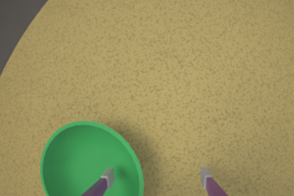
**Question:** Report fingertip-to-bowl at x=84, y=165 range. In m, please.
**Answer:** About 0.066 meters

